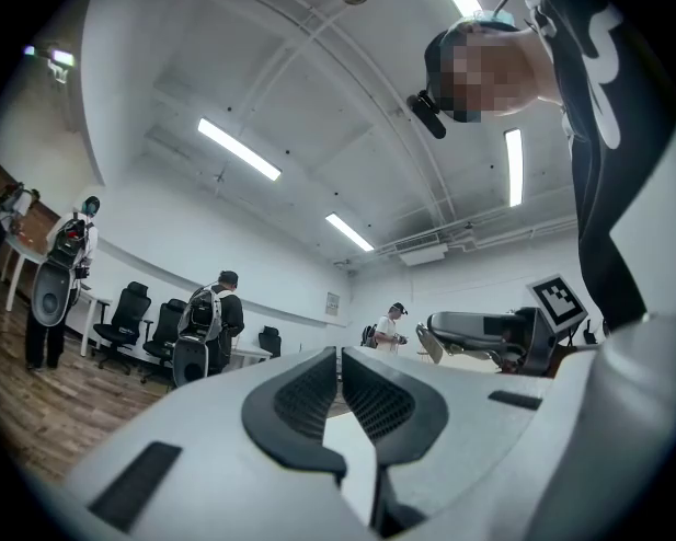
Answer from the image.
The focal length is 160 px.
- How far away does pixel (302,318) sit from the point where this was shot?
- Around 11.2 feet.
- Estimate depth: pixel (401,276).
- Around 12.3 feet.
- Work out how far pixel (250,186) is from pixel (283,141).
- Around 3.3 feet.
